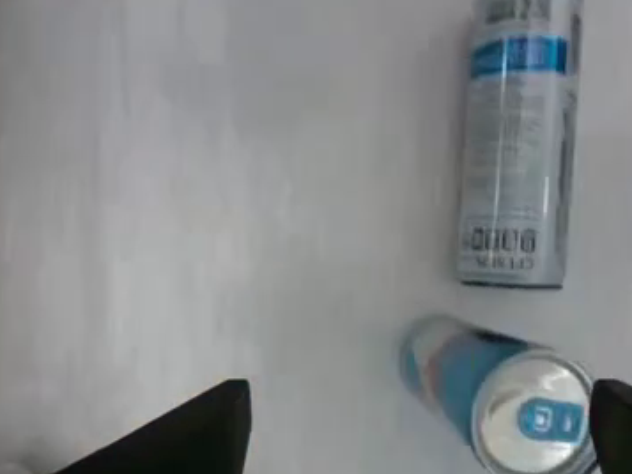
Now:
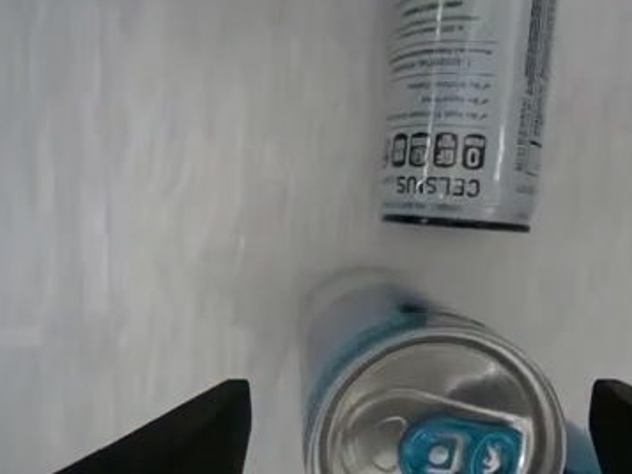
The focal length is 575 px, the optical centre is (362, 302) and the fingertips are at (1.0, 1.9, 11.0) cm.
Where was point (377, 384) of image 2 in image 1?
[504, 382]
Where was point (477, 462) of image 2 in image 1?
[560, 423]
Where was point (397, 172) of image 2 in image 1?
[475, 253]
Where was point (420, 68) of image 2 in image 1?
[489, 187]
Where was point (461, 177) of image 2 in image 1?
[520, 257]
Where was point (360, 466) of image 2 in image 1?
[497, 427]
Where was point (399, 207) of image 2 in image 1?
[476, 276]
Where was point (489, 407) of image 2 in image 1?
[565, 394]
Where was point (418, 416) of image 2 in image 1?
[527, 400]
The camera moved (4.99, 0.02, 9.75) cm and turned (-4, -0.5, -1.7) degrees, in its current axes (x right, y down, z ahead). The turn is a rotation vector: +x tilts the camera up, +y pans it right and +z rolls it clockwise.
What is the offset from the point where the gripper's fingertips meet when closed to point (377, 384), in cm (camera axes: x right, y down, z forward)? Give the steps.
Match in image 1: (504, 382)
Lens distortion: small
Corrected for the turn = (504, 382) rotated by (4, 0.5, 1.7) degrees = (506, 346)
Shift in x = 506 - 377 = 129 px
Pixels from centre = 506 - 362 = 144 px
Depth = (focal length · move right - pixels from centre · move ahead) / shift = (575 · 4.99 - 144 · 9.75) / 129 = (2869.25 - 1404) / 129 = 1465.25 / 129 = 11.4 cm
Right of the camera = (x - centre x) · depth / focal length = (377 - 362) · 11.4 / 575 = 0.3 cm
Down from the camera = (y - centre y) · depth / focal length = (384 - 302) · 11.4 / 575 = 1.6 cm
Offset = (right, down, depth) - fingertips = (0.3, 1.6, 11.4) - (1.0, 1.9, 11.0) = (-0.7, -0.3, 0.4) cm
Would the fingertips close on that exact spot? maybe
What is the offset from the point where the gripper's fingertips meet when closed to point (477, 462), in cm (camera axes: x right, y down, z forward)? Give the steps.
Match in image 1: (560, 423)
Lens distortion: small
Corrected for the turn = (560, 423) rotated by (4, 0.5, 1.7) degrees = (560, 388)
Shift in x = 560 - 477 = 83 px
Pixels from centre = 560 - 362 = 198 px
Depth = (focal length · move right - pixels from centre · move ahead) / shift = (575 · 4.99 - 198 · 9.75) / 83 = (2869.25 - 1930.5) / 83 = 938.75 / 83 = 11.3 cm
Right of the camera = (x - centre x) · depth / focal length = (477 - 362) · 11.3 / 575 = 2.3 cm
Down from the camera = (y - centre y) · depth / focal length = (462 - 302) · 11.3 / 575 = 3.1 cm
Offset = (right, down, depth) - fingertips = (2.3, 3.1, 11.3) - (1.0, 1.9, 11.0) = (1.3, 1.2, 0.3) cm
Would the fingertips close on that exact spot? maybe
